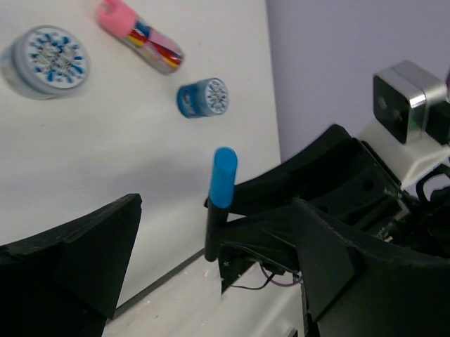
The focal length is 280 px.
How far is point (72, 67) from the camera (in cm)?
28.8
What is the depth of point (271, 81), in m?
0.77
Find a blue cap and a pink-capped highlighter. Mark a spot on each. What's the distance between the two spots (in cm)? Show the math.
Blue cap: pixel (221, 189), depth ~ 17.8 cm
Pink-capped highlighter: pixel (117, 19), depth ~ 36.1 cm
Offset across the image ~ 25.4 cm
Depth offset = 36.1 - 17.8 = 18.3 cm
Total distance = sqrt(offset across the image**2 + depth offset**2) = sqrt(25.4**2 + 18.3**2) = 31.3 cm
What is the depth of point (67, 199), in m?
0.35
